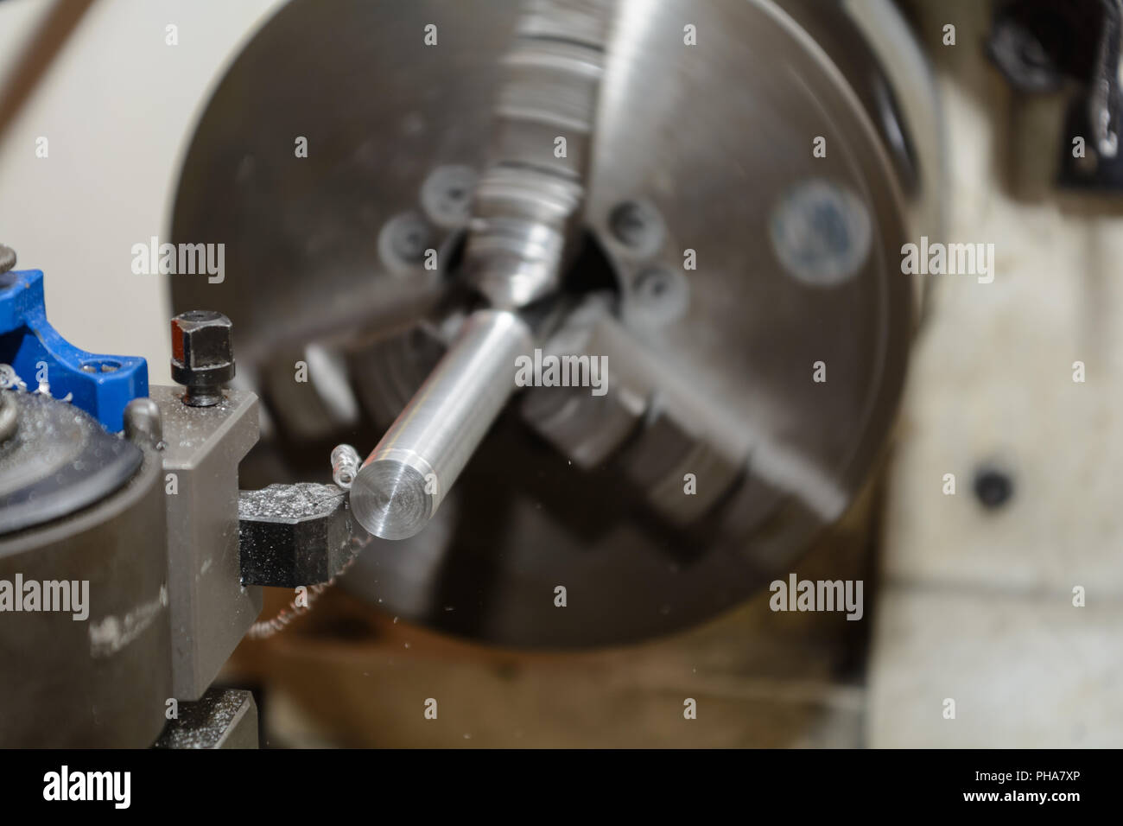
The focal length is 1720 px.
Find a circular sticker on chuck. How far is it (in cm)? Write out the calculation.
Pixel: (821, 232)
Opposite edges: (794, 187), (847, 280)
Size in pixels = sqrt((847 - 794)^2 + (280 - 187)^2) = 107 px
Actual size: about 3.3 cm
Distance from the camera = focal length * actual size / size in pixels = 1720 * 3.3 / 107 = 53.0 cm
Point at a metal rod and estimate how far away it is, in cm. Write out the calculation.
Pixel: (440, 427)
Opposite edges: (371, 530), (515, 314)
Size in pixels = sqrt((515 - 371)^2 + (530 - 314)^2) = 260 px
Actual size: about 6.9 cm
Distance from the camera = focal length * actual size / size in pixels = 1720 * 6.9 / 260 = 45.6 cm
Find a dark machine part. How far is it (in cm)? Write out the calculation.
Pixel: (295, 534)
Opposite edges: (239, 545), (355, 523)
Size in pixels = sqrt((355 - 239)^2 + (545 - 523)^2) = 118 px
Actual size: about 2.9 cm
Distance from the camera = focal length * actual size / size in pixels = 1720 * 2.9 / 118 = 42.3 cm
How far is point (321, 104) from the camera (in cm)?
56.9
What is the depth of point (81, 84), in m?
0.689
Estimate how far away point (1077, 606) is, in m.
0.680
